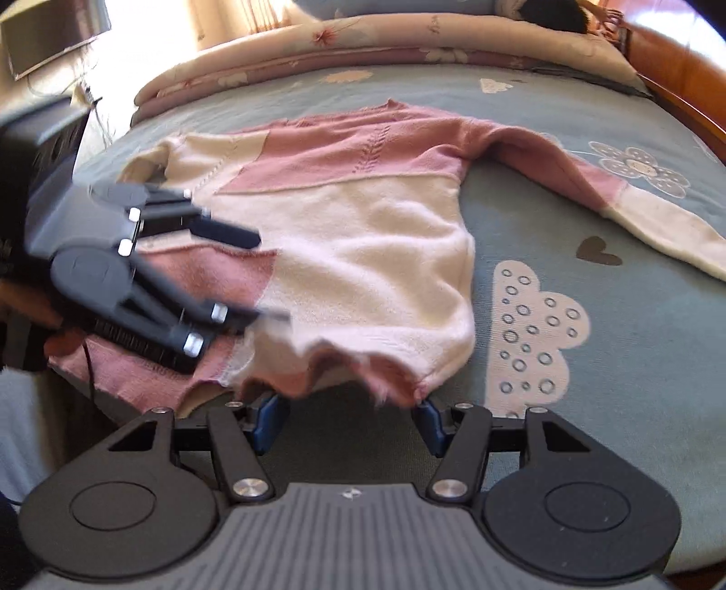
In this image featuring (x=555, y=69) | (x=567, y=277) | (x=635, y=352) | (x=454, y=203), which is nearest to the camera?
(x=635, y=352)

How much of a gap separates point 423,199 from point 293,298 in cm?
13.9

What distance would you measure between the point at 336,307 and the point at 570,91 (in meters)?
0.76

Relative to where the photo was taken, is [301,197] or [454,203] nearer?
[454,203]

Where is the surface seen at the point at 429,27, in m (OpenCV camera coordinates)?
(0.211, -0.771, 0.661)

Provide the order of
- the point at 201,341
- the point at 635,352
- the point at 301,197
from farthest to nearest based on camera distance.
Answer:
the point at 301,197 → the point at 635,352 → the point at 201,341

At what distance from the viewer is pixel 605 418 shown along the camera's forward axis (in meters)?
0.14

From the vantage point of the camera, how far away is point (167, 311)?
13.7cm

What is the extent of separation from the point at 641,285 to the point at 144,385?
0.38 metres

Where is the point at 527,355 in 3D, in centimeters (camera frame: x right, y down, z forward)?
(10.5, 2.6, 18.1)

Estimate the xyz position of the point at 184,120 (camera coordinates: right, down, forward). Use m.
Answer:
(-0.479, -0.546, 0.773)

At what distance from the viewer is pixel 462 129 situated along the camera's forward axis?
30.8 centimetres

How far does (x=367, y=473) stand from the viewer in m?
0.15

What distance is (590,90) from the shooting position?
528 mm

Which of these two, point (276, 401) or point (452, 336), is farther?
point (452, 336)

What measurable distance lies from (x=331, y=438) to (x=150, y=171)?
55.2cm

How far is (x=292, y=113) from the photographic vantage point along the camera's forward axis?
1.831 feet

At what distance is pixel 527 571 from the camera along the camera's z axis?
0.03 m

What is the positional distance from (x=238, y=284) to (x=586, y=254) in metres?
0.28

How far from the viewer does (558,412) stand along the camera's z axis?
0.15 metres

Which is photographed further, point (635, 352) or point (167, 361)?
point (635, 352)

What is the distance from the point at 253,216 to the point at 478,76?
0.67 metres

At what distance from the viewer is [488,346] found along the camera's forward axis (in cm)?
19.0
